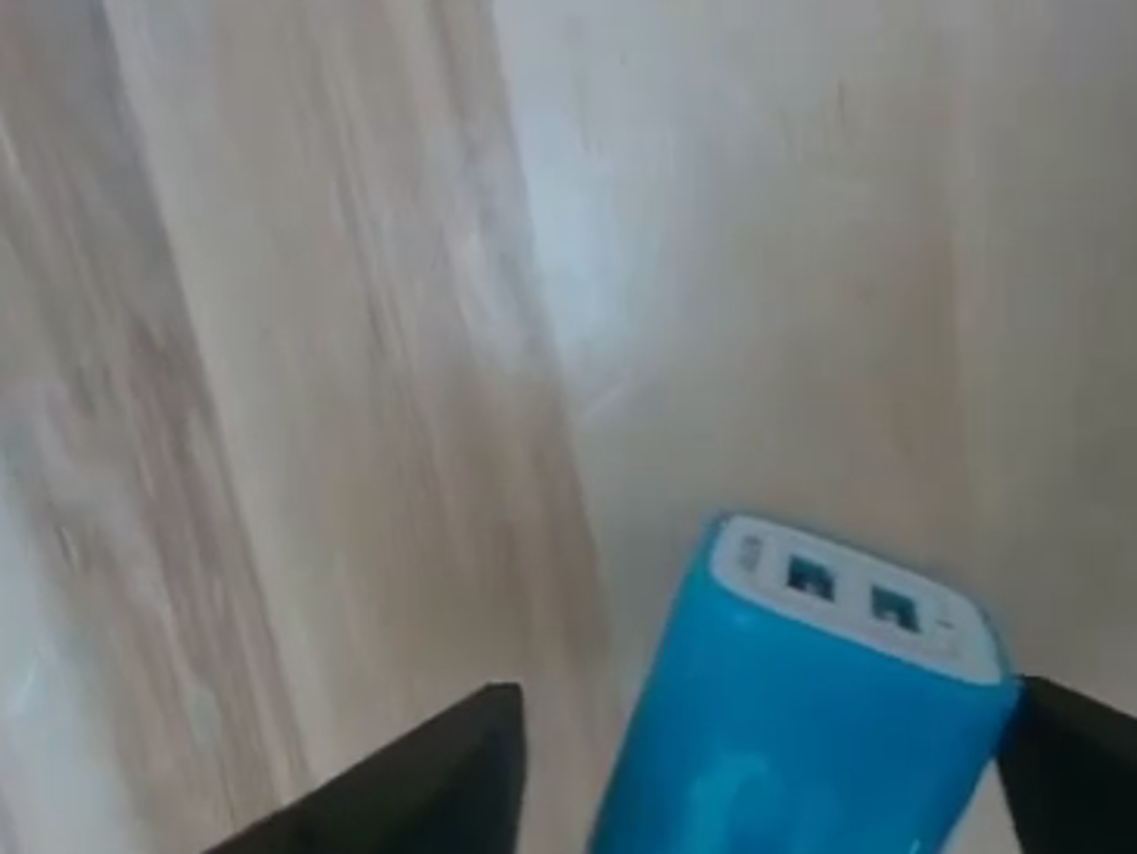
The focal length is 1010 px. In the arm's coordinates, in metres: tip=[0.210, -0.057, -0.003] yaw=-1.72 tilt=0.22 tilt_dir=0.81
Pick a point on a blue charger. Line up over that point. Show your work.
Blue charger: at (823, 705)
Spot straight below the gripper: (776, 725)
Offset right in the picture ≈ 0.007 m
Offset up in the picture ≈ 0.010 m
Picture right, in the arm's axes = (cos(yaw), sin(yaw)) = (cos(-1.72), sin(-1.72)) = (-0.149, -0.989)
Picture up, in the arm's axes = (-sin(yaw), cos(yaw)) = (0.989, -0.149)
Move = offset right · picture right + offset up · picture up = 0.007 · (-0.149, -0.989) + 0.010 · (0.989, -0.149) = (0.009, -0.008) m
New position = tip + move = (0.210, -0.057) + (0.009, -0.008) = (0.219, -0.065) m
Length of the move = √(0.009² + (-0.008)²) = 0.012 m
Already lined up (within 0.02 m)? 0.012 < 0.02, so yes
